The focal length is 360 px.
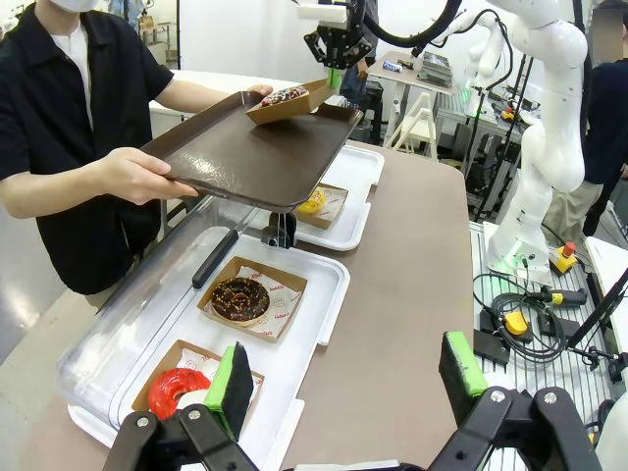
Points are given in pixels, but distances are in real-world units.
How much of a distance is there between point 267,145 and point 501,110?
7.770 feet

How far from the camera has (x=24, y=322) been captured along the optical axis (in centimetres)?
137.1

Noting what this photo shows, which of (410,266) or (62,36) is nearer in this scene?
(62,36)

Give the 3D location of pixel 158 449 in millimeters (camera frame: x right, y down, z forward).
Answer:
(-51, 70, 96)

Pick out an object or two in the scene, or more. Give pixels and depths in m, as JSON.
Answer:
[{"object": "red donut", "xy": [178, 388], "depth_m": 0.418}]

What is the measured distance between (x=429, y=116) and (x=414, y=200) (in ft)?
3.54

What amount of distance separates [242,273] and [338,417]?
11.56 inches

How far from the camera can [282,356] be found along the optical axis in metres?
0.51

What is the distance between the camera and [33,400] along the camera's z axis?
1095 millimetres

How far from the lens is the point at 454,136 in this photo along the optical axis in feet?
8.75

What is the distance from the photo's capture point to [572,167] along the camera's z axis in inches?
26.42

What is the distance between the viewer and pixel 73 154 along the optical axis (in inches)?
20.51

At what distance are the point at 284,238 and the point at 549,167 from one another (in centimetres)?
65.2

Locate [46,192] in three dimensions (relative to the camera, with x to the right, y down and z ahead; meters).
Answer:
(-0.395, -0.071, 0.420)

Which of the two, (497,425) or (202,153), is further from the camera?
(202,153)

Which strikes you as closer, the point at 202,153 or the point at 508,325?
the point at 202,153

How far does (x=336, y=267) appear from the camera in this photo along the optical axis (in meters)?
0.64

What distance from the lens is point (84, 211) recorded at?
1.940 feet
